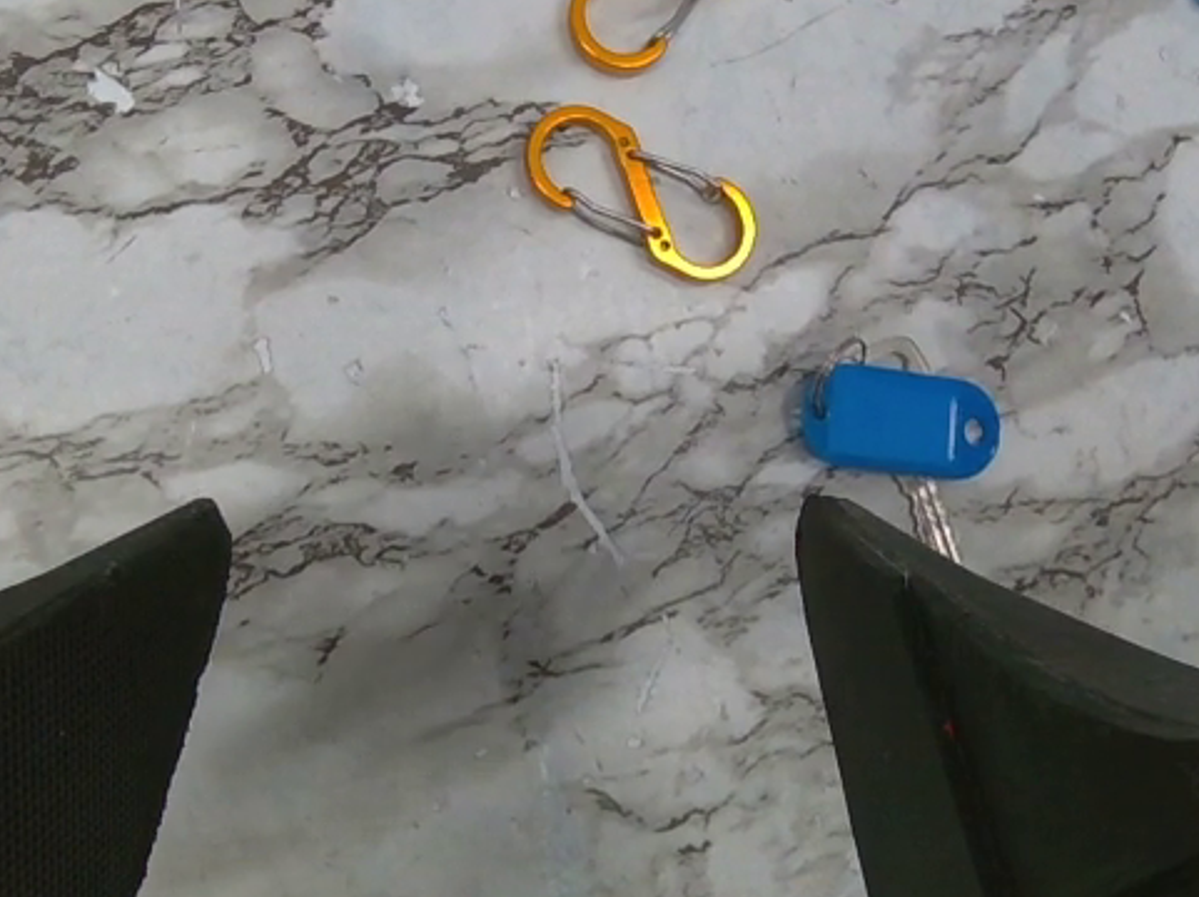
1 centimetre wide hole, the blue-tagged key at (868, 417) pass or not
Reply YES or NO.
NO.
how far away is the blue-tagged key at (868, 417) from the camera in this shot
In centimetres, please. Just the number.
20.5
